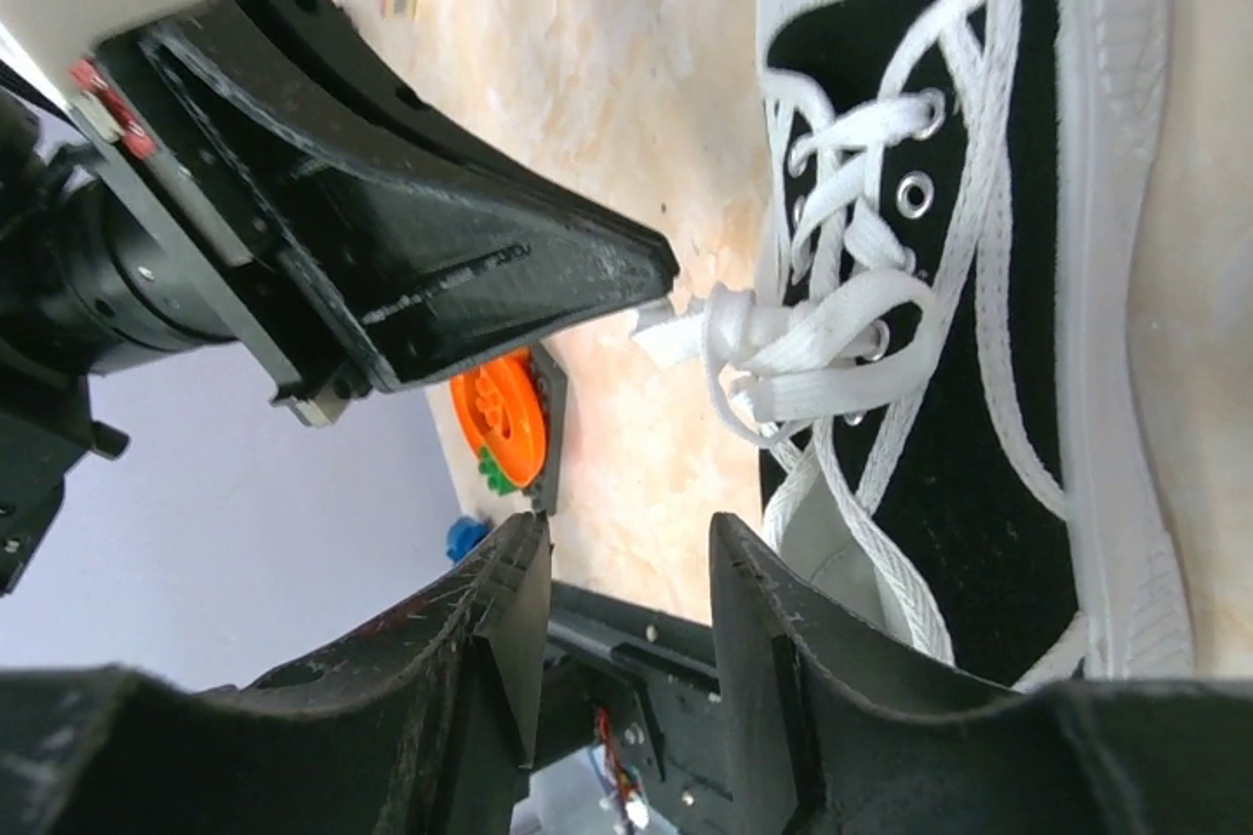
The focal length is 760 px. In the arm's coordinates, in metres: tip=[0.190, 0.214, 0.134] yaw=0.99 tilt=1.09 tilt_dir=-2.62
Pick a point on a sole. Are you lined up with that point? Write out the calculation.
Sole: pixel (1112, 120)
Going straight down, the gripper lands at: (820, 462)
Offset right in the picture ≈ 0.023 m
Offset up in the picture ≈ 0.075 m
Picture right, in the arm's axes = (cos(yaw), sin(yaw)) = (cos(0.99), sin(0.99)) = (0.549, 0.836)
Picture up, in the arm's axes = (-sin(yaw), cos(yaw)) = (-0.836, 0.549)
Move = offset right · picture right + offset up · picture up = 0.023 · (0.549, 0.836) + 0.075 · (-0.836, 0.549) = (-0.050, 0.060) m
Target = tip + move = (0.190, 0.214) + (-0.050, 0.060) = (0.140, 0.274) m
Distance to move = √((-0.050)² + 0.060²) = 0.078 m
Lined up (within 0.02 m)? 0.078 ≥ 0.02, so no
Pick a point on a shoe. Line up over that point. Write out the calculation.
Shoe: pixel (917, 347)
Going straight down, the gripper lands at: (820, 462)
Offset right in the picture ≈ 0.018 m
Offset up in the picture ≈ 0.033 m
Picture right, in the arm's axes = (cos(yaw), sin(yaw)) = (cos(0.99), sin(0.99)) = (0.549, 0.836)
Picture up, in the arm's axes = (-sin(yaw), cos(yaw)) = (-0.836, 0.549)
Move = offset right · picture right + offset up · picture up = 0.018 · (0.549, 0.836) + 0.033 · (-0.836, 0.549) = (-0.018, 0.033) m
Target = tip + move = (0.190, 0.214) + (-0.018, 0.033) = (0.172, 0.247) m
Distance to move = √((-0.018)² + 0.033²) = 0.038 m
Already lined up (within 0.02 m)? 0.038 ≥ 0.02, so no
